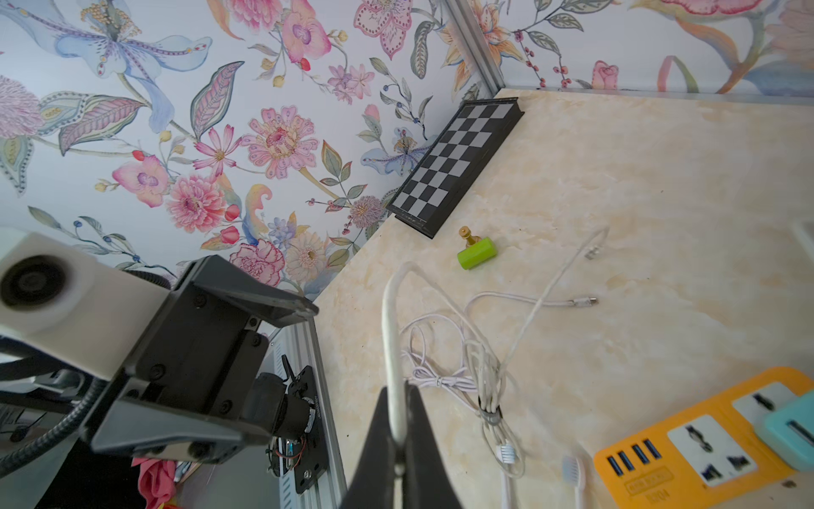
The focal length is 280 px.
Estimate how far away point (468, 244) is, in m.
0.489
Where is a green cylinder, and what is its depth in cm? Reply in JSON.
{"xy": [481, 251], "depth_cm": 45.1}
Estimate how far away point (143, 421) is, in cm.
12.9
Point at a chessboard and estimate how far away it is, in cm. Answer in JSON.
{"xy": [427, 197], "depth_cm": 59.8}
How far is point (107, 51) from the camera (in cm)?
45.9
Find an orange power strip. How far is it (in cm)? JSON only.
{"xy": [699, 458], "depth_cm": 21.3}
